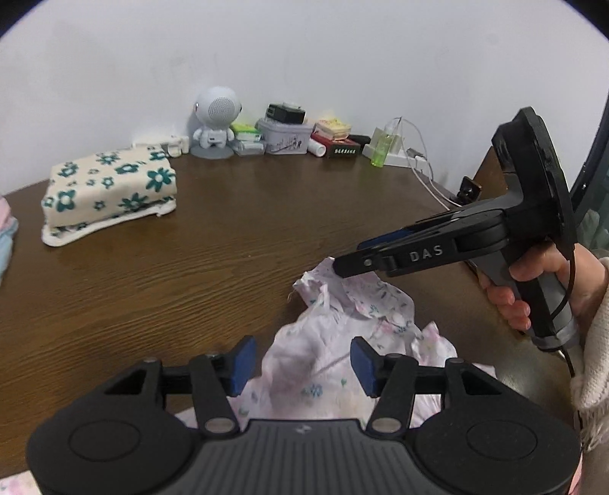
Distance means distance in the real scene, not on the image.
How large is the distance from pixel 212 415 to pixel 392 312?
212mm

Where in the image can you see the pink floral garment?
[343, 366]

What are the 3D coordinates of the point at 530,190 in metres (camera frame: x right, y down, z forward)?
(0.141, -0.053, 0.130)

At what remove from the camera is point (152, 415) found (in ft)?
0.185

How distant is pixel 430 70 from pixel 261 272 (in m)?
0.916

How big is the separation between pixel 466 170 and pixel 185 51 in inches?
51.86

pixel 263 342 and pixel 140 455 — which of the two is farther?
pixel 263 342

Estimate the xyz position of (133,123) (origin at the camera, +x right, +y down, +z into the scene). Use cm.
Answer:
(-30.5, -27.2, 38.5)

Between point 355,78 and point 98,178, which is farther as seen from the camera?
point 355,78

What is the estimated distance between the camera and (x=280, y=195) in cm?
40.8

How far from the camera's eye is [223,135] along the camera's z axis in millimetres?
463

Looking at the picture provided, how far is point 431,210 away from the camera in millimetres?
521

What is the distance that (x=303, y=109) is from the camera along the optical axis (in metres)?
0.586

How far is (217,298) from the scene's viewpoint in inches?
9.40

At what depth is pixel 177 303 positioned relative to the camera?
0.735 ft

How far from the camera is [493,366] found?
9.86 inches

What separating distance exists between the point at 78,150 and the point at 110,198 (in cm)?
24.6

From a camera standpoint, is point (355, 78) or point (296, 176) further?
point (355, 78)
